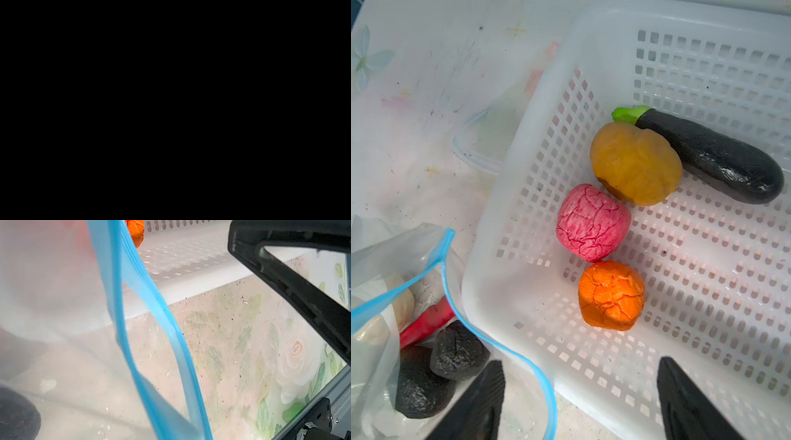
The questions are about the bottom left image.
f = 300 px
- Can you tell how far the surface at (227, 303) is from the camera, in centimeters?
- The camera is 39.2cm from the surface at (227, 303).
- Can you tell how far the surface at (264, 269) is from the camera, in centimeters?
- The camera is 12.3cm from the surface at (264, 269).
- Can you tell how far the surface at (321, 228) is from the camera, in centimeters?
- The camera is 9.3cm from the surface at (321, 228).
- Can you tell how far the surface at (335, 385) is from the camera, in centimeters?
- The camera is 61.1cm from the surface at (335, 385).
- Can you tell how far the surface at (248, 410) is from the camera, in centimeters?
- The camera is 44.7cm from the surface at (248, 410).
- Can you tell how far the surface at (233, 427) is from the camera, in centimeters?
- The camera is 43.0cm from the surface at (233, 427).
